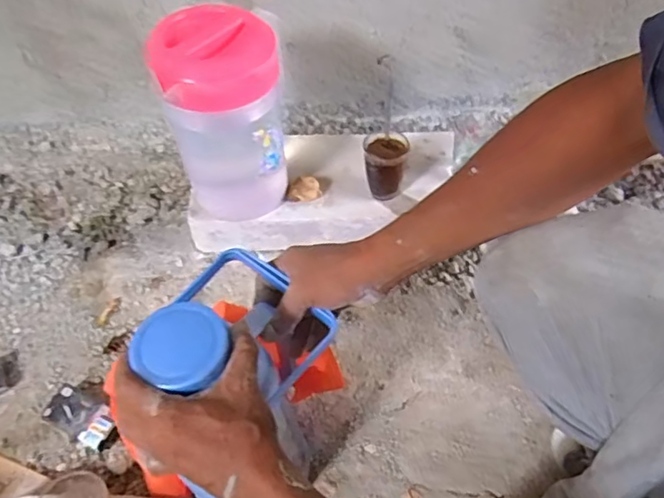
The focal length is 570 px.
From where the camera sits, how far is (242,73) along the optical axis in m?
0.677

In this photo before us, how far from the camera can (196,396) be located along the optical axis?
42.0 centimetres

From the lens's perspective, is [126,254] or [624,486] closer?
[624,486]

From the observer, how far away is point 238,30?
70.8cm

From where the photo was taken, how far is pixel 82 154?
1.054 metres

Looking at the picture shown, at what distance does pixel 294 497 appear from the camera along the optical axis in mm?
373

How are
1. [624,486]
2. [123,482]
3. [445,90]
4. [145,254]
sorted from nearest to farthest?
[624,486], [123,482], [145,254], [445,90]

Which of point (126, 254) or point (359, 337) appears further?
point (126, 254)

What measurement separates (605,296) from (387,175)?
18.82 inches

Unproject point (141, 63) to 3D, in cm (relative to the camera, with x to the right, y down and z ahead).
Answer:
(-31.1, -30.3, 96.5)

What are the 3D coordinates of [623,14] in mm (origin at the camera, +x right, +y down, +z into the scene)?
(493, -396, 937)

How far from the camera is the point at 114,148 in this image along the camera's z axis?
1049mm

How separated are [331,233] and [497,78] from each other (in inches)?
17.00

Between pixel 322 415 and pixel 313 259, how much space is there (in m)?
0.344

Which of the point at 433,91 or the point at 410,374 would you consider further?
the point at 433,91

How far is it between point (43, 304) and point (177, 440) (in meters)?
0.612

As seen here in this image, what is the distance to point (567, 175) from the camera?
0.438 metres

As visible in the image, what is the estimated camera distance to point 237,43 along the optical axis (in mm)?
700

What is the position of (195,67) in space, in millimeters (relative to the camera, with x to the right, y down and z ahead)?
(-156, -208, 673)

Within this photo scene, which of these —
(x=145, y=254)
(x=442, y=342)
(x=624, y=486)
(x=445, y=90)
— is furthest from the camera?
(x=445, y=90)

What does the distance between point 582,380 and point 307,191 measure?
20.49 inches

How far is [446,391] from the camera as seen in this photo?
0.776 m

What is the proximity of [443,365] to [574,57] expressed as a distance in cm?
60.2
